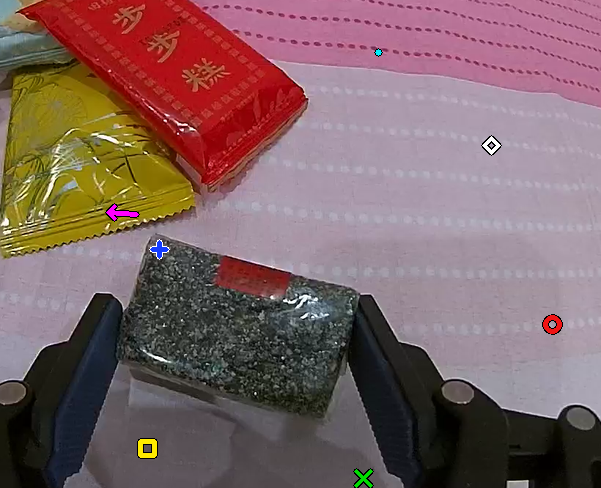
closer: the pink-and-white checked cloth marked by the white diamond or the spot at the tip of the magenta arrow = spot at the tip of the magenta arrow
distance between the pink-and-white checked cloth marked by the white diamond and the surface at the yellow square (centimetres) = 17.5
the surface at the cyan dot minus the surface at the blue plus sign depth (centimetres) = 8.3
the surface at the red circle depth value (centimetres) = 15.1
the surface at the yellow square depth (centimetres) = 12.0
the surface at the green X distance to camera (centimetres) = 12.4
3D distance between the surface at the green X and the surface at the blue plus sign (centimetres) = 9.1
